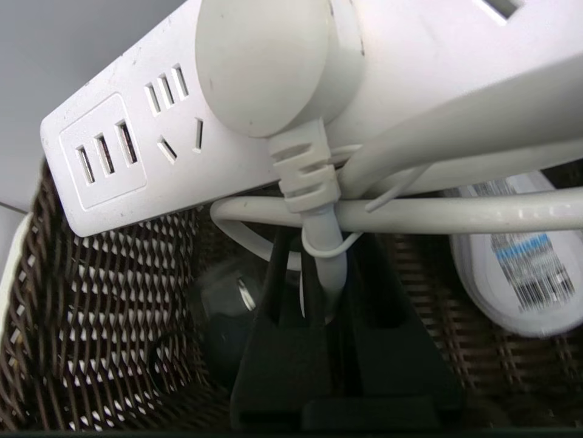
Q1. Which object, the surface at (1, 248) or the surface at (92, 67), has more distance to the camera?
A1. the surface at (1, 248)

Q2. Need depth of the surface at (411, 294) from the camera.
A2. 205 millimetres

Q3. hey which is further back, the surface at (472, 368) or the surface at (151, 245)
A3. the surface at (151, 245)

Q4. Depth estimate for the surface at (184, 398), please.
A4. 200 millimetres

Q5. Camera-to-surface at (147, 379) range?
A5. 197 millimetres

